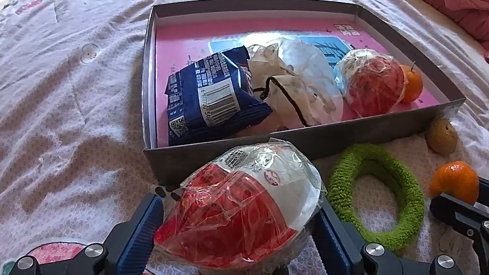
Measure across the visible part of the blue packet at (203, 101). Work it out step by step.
Real size ~ 5.5 cm
Opposite edges: (167, 117), (250, 83)
Size in pixels = sqrt((250 - 167)**2 + (117 - 83)**2) = 90 px
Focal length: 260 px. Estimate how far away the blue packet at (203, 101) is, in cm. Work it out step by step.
Depth = focal length * real size / size in pixels = 260 * 5.5 / 90 = 15.9 cm
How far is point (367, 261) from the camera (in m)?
0.069
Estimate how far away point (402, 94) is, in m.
0.167
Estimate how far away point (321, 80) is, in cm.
18.2
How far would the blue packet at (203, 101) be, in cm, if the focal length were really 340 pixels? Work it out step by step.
Depth = focal length * real size / size in pixels = 340 * 5.5 / 90 = 20.8 cm
